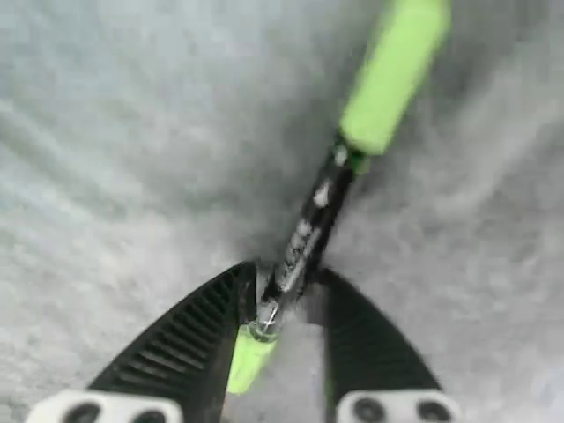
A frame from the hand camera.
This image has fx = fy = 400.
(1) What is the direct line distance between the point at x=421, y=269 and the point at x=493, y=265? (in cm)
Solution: About 2.0 cm.
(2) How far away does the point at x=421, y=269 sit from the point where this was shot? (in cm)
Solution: About 11.7 cm from the camera.
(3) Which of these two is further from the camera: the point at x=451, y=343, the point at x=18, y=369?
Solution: The point at x=18, y=369.
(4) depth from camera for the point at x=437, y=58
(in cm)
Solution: Approximately 7.7 cm.
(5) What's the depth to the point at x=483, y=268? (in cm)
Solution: 11.5 cm.
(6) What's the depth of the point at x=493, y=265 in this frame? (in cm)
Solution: 11.4 cm from the camera.
